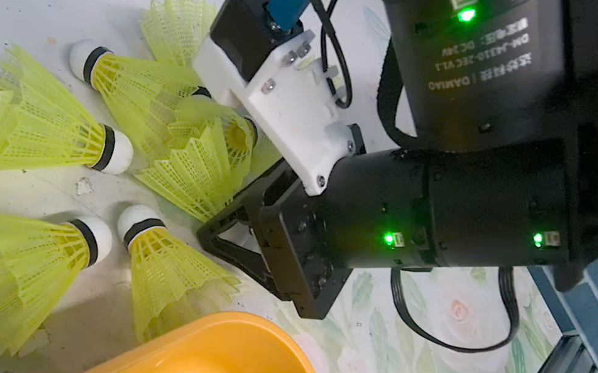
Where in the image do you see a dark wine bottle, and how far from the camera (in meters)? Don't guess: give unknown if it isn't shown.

unknown

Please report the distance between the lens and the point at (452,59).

About 0.136 m.

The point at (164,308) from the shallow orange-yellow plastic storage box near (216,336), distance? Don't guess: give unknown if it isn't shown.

About 0.032 m.

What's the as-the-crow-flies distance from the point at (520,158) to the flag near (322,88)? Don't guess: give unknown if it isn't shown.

unknown

